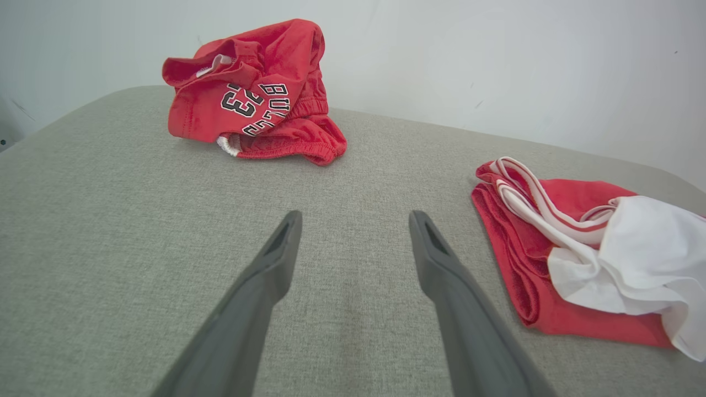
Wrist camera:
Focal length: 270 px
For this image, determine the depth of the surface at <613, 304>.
16.0 centimeters
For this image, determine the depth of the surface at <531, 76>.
53.4 centimeters
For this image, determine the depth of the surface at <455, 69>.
52.9 centimeters
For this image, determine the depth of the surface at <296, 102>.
25.6 centimeters
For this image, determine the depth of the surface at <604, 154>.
65.2 centimeters
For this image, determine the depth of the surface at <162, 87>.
38.6 centimeters
